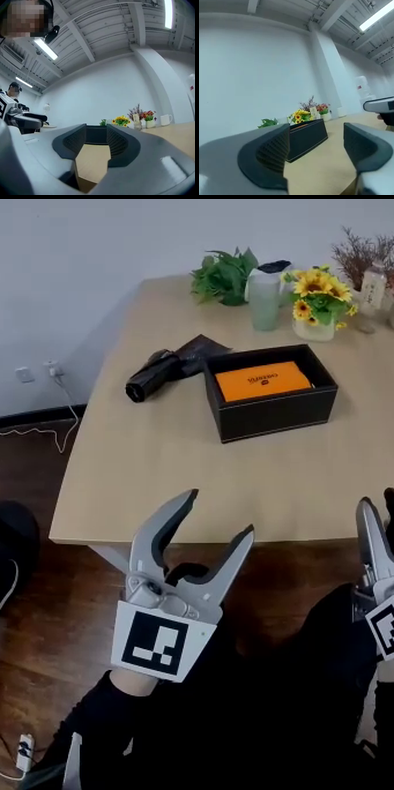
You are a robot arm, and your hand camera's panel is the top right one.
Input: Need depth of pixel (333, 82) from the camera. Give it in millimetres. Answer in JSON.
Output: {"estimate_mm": 1290}
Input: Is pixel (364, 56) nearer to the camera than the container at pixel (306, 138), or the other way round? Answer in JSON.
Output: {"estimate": "container at pixel (306, 138)"}
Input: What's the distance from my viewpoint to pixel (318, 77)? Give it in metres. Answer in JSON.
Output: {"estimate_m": 1.535}
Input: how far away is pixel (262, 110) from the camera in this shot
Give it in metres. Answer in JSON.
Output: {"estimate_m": 1.083}
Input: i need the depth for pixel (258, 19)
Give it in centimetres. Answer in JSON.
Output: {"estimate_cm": 122.4}
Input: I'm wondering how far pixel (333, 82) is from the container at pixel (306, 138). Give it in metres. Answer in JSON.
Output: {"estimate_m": 1.199}
